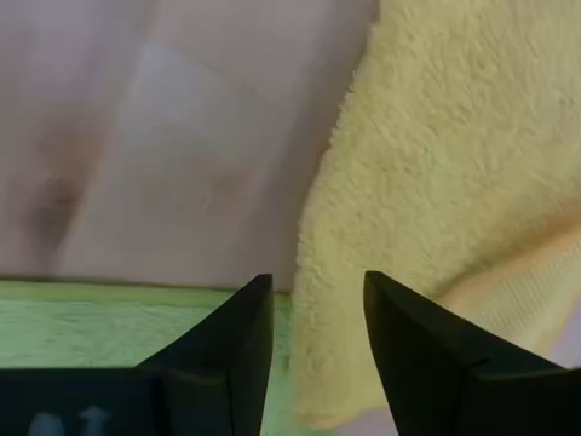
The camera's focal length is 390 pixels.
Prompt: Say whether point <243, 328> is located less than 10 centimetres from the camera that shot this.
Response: yes

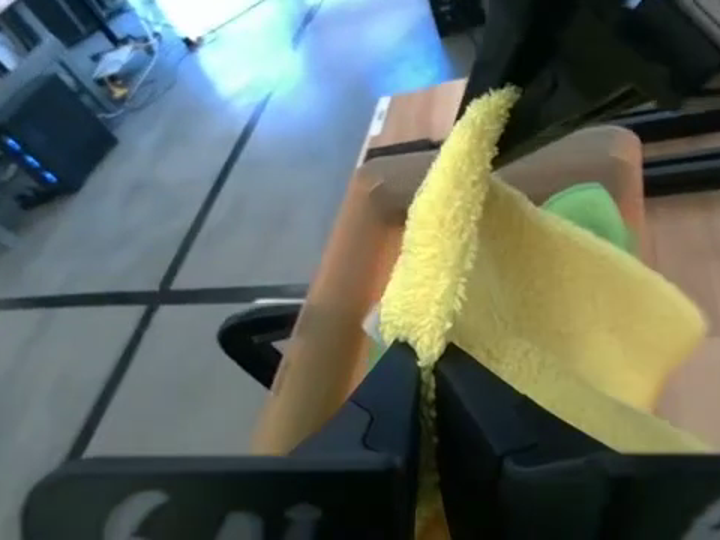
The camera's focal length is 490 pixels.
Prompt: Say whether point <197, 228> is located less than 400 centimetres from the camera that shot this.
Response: yes

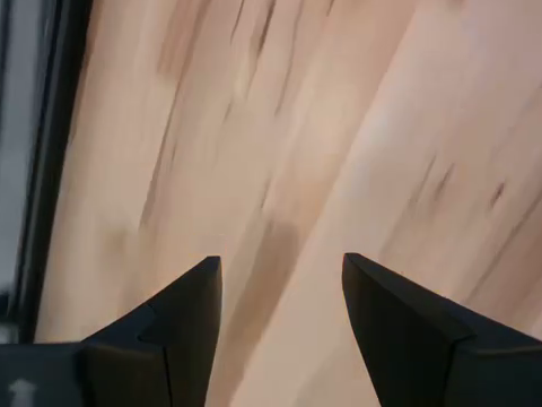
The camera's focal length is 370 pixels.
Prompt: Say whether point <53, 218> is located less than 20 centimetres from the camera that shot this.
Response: no

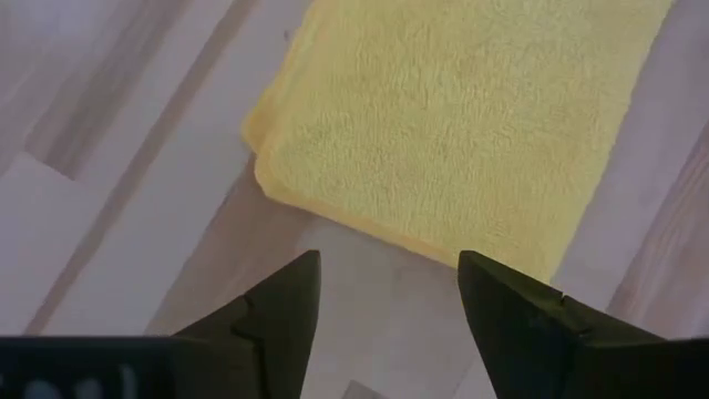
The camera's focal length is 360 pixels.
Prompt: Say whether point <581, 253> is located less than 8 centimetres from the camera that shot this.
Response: no

